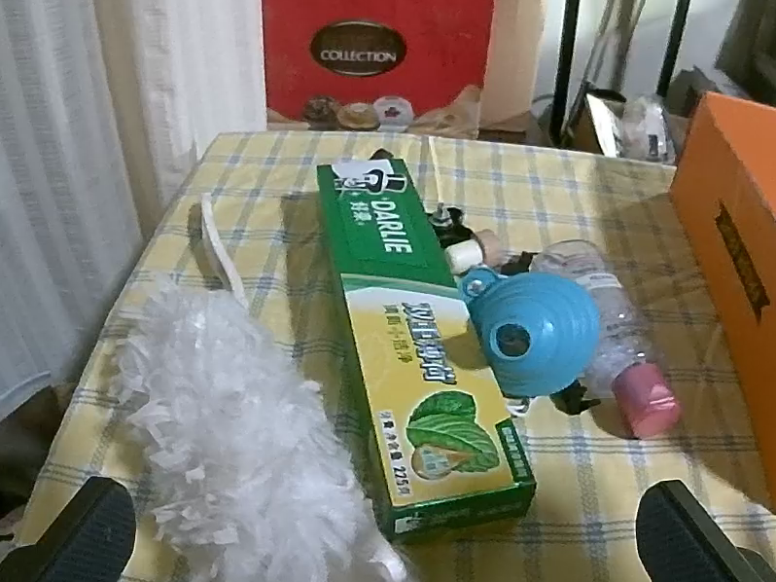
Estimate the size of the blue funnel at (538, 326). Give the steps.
Real span ≈ 5.9 cm
Edge pixels: (519, 272), (562, 392)
Span in the image = sqrt((562 - 519)^2 + (392 - 272)^2) = 127 px
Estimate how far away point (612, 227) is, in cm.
40.1
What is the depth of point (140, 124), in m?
0.440
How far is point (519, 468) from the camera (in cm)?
21.7
